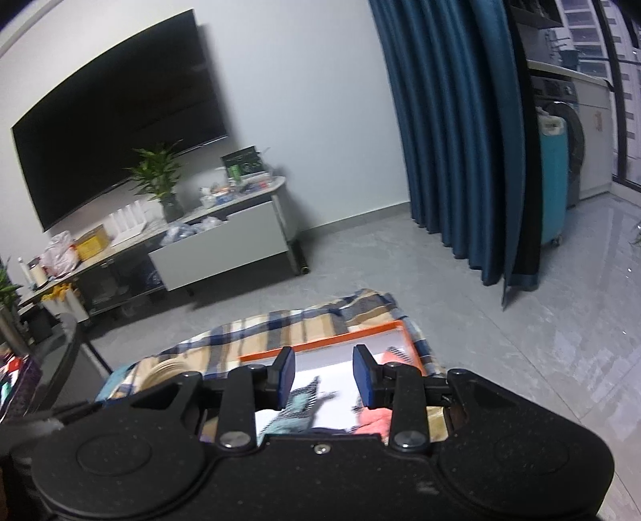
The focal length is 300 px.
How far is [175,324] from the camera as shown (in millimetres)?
1378

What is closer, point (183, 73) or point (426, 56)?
point (426, 56)

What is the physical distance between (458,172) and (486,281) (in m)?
0.442

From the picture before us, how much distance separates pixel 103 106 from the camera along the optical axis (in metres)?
1.093

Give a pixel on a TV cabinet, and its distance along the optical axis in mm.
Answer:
(224, 241), 1211 mm

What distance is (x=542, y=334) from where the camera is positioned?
0.762 meters

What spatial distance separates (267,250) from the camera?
4.187 feet

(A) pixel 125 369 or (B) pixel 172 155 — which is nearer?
(A) pixel 125 369

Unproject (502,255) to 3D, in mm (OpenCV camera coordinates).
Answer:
(680, -98, 975)

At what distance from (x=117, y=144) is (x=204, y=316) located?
43.15 inches

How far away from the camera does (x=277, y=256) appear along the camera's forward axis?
1.712 metres

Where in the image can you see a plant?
[160,180]

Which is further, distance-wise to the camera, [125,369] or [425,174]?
[425,174]

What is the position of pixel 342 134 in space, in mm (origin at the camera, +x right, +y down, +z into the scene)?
(112, -818, 1511)

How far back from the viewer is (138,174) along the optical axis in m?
1.174

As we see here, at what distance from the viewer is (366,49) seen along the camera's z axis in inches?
49.31

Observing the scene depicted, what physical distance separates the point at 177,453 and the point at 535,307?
1142 millimetres

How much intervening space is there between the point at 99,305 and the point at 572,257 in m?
2.478

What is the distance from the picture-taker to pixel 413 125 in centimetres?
130.4
